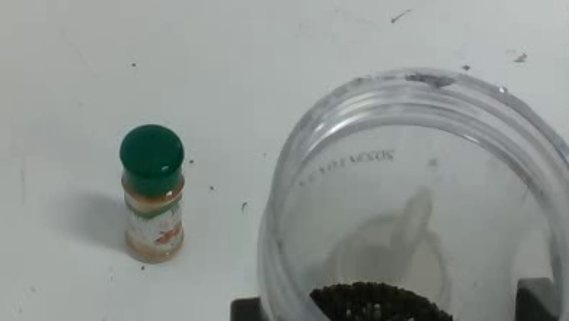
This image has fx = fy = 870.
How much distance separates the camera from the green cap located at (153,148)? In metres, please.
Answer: Relative to the camera, the green cap located at (153,148) sits at a depth of 0.492 m.
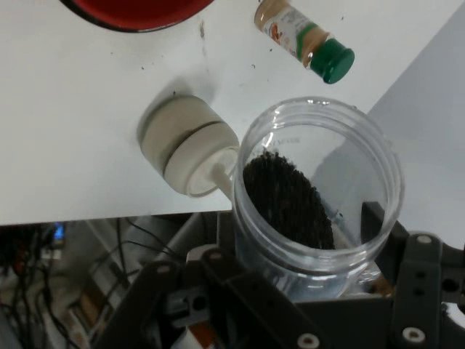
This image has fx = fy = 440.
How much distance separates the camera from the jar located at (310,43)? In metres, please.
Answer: Relative to the camera, the jar located at (310,43) sits at a depth of 0.400 m.
